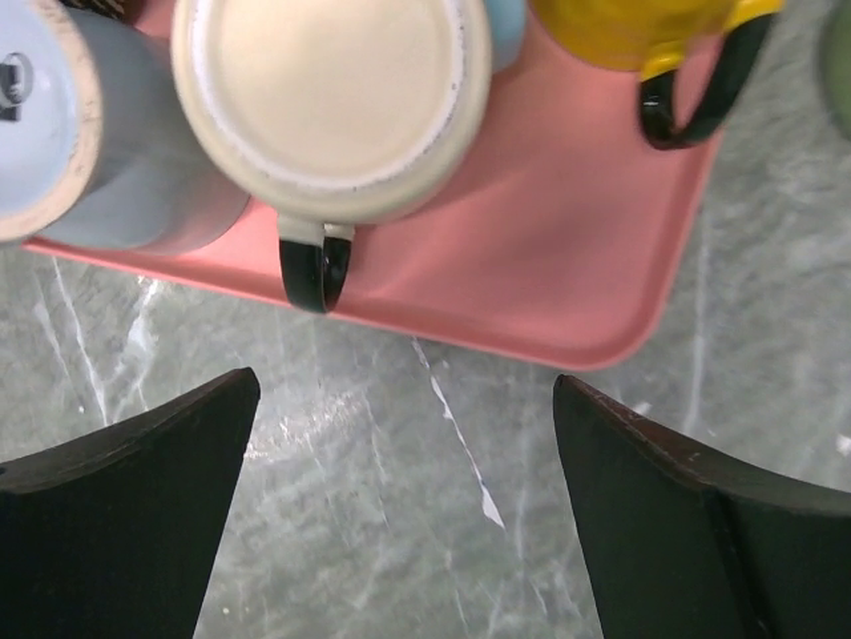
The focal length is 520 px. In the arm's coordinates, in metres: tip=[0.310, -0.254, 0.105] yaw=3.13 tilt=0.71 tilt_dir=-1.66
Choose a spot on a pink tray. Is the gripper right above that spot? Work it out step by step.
Pink tray: at (541, 258)
Spot straight below the gripper: (400, 334)
Offset right in the picture ≈ 0.063 m
Offset up in the picture ≈ 0.032 m
Picture right, in the arm's axes = (cos(yaw), sin(yaw)) = (cos(3.13), sin(3.13)) = (-1.000, 0.012)
Picture up, in the arm's axes = (-sin(yaw), cos(yaw)) = (-0.012, -1.000)
Move = offset right · picture right + offset up · picture up = 0.063 · (-1.000, 0.012) + 0.032 · (-0.012, -1.000) = (-0.063, -0.031) m
Goal = tip + move = (0.310, -0.254) + (-0.063, -0.031) = (0.247, -0.285) m
Length of the move = √((-0.063)² + (-0.031)²) = 0.070 m
Lined up (within 0.02 m)? 0.070 ≥ 0.02, so no
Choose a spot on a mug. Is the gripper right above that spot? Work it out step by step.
Mug: at (645, 36)
Spot straight below the gripper: (400, 334)
Offset right in the picture ≈ 0.083 m
Offset up in the picture ≈ 0.109 m
Picture right, in the arm's axes = (cos(yaw), sin(yaw)) = (cos(3.13), sin(3.13)) = (-1.000, 0.012)
Picture up, in the arm's axes = (-sin(yaw), cos(yaw)) = (-0.012, -1.000)
Move = offset right · picture right + offset up · picture up = 0.083 · (-1.000, 0.012) + 0.109 · (-0.012, -1.000) = (-0.084, -0.108) m
Goal = tip + move = (0.310, -0.254) + (-0.084, -0.108) = (0.226, -0.362) m
Length of the move = √((-0.084)² + (-0.108)²) = 0.137 m
Lined up (within 0.02 m)? 0.137 ≥ 0.02, so no
